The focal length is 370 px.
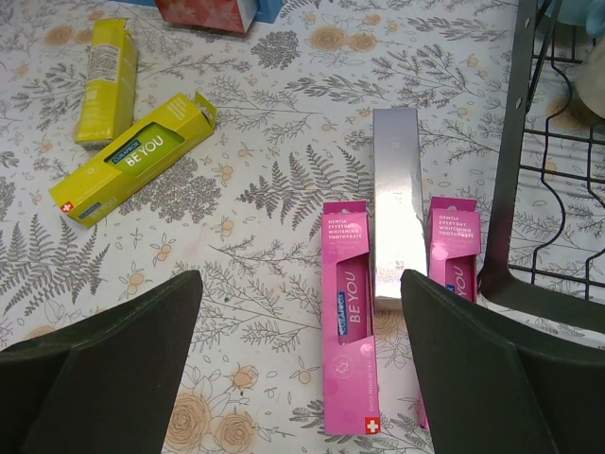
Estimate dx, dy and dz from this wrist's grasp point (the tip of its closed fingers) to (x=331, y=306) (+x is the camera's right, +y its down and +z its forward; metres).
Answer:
(0.022, 0.036, 0.120)

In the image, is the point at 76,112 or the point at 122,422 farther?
the point at 76,112

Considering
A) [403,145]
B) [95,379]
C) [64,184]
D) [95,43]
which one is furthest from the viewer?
[95,43]

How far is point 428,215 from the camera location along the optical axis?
0.303m

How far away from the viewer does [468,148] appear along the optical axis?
34.6cm

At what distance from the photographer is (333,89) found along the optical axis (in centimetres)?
39.3

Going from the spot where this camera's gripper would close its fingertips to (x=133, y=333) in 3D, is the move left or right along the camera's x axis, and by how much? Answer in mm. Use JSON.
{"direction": "left", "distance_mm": 40}

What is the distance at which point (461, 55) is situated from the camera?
392 mm

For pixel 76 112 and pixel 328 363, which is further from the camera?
pixel 76 112

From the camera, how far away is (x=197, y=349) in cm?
30.1

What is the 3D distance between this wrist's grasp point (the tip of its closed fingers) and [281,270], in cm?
17.2

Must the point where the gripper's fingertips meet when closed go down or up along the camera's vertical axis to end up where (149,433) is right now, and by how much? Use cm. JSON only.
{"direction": "down", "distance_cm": 3.6}

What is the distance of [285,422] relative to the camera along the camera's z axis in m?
0.272

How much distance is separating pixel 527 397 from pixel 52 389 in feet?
0.269

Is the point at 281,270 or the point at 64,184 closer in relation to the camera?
the point at 281,270

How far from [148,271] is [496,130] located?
350 millimetres

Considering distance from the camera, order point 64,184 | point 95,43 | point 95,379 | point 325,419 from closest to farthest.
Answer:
1. point 95,379
2. point 325,419
3. point 64,184
4. point 95,43

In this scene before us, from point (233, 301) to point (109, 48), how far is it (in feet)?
1.034

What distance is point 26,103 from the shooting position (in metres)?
0.441

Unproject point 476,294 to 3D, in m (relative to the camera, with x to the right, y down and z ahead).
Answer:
(0.134, 0.049, 0.285)

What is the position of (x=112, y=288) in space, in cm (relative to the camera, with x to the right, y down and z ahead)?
(-17.0, 5.2, 33.1)

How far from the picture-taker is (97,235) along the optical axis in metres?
0.355

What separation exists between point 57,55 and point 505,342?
586 millimetres

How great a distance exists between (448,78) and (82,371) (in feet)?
1.343

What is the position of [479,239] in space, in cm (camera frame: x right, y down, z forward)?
(13.2, 0.6, 27.6)

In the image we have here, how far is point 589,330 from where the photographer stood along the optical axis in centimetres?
25.6

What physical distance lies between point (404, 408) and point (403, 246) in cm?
11.7
